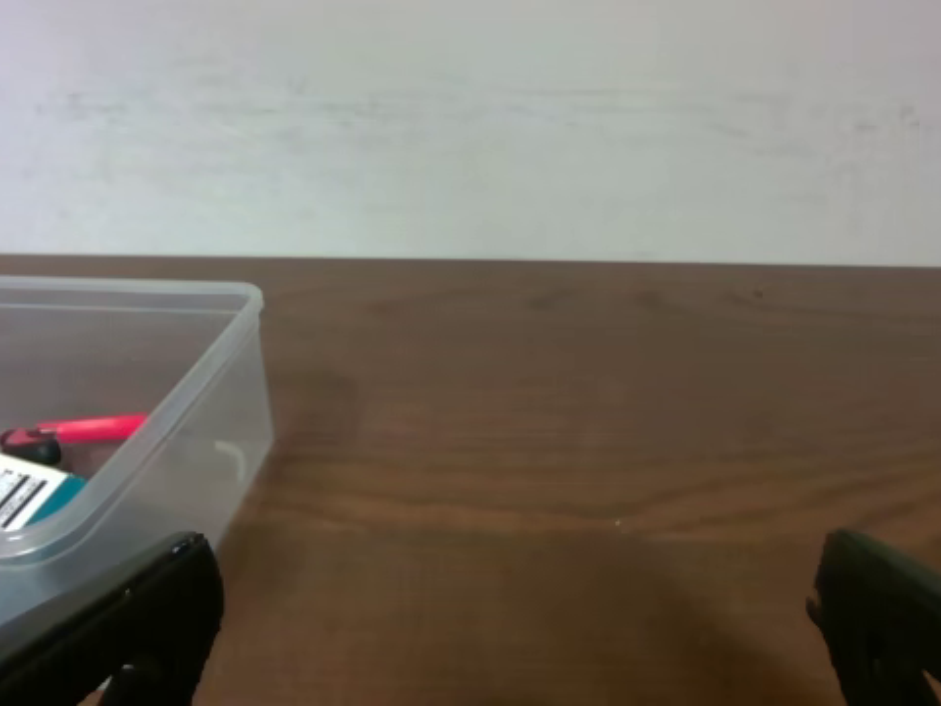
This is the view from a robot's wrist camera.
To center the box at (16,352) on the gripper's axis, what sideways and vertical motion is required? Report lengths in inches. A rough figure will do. left 12 inches / down 3 inches
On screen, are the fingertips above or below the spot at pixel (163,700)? above
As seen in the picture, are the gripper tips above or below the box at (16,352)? below
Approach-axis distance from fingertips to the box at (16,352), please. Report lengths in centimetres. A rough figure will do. 27 centimetres
